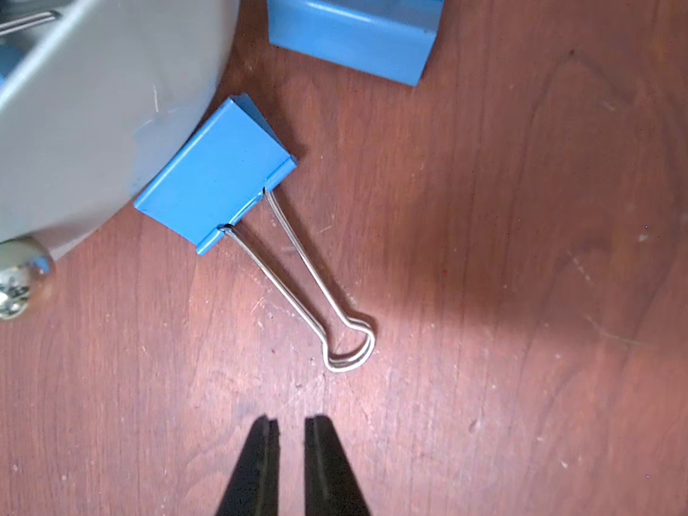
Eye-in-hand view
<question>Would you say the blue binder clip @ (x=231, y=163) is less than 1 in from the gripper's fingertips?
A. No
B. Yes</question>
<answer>A</answer>
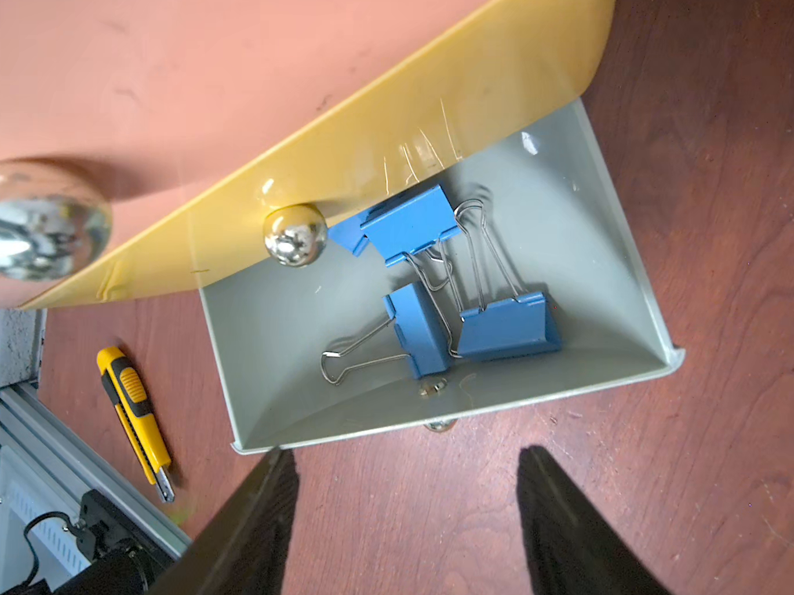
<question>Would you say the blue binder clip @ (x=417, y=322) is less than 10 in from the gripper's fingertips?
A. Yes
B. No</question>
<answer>A</answer>
